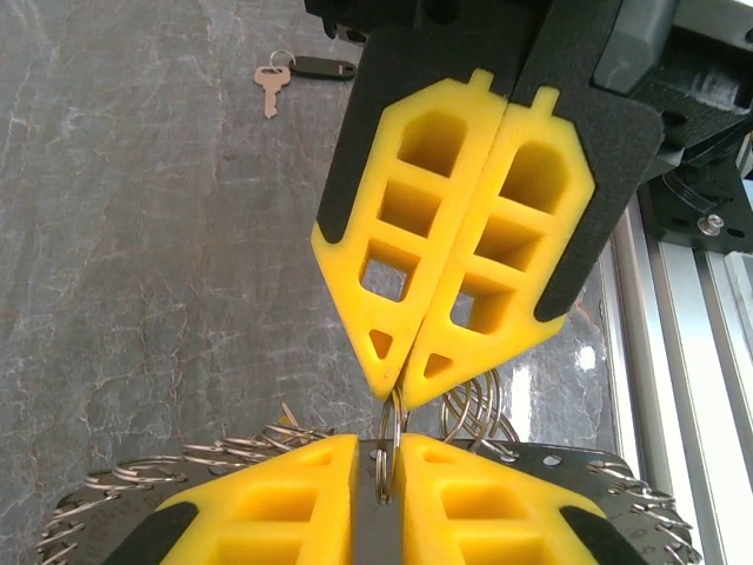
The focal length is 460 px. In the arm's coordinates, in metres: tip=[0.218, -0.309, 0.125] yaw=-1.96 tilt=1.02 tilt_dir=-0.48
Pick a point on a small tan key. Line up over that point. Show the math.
Small tan key: pixel (271, 77)
Where the gripper would land: (342, 514)
Offset right in the picture ≈ -0.059 m
Offset up in the picture ≈ 0.276 m
Picture right, in the arm's axes = (cos(yaw), sin(yaw)) = (cos(-1.96), sin(-1.96)) = (-0.379, -0.925)
Picture up, in the arm's axes = (-sin(yaw), cos(yaw)) = (0.925, -0.379)
Move = offset right · picture right + offset up · picture up = -0.059 · (-0.379, -0.925) + 0.276 · (0.925, -0.379) = (0.278, -0.050) m
Goal = tip + move = (0.218, -0.309) + (0.278, -0.050) = (0.496, -0.359) m
Distance to move = √(0.278² + (-0.050)²) = 0.282 m
Lined up to begin with (within 0.02 m)? 0.282 ≥ 0.02, so no
